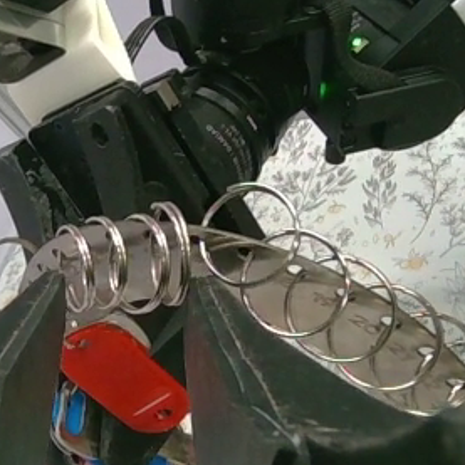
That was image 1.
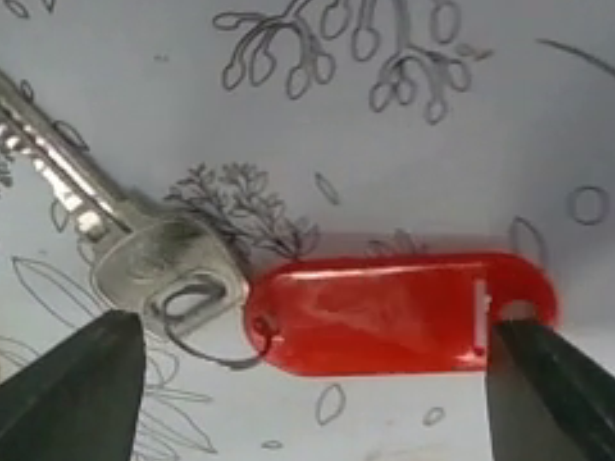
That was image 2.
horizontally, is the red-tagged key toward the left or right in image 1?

left

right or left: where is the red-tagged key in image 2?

right

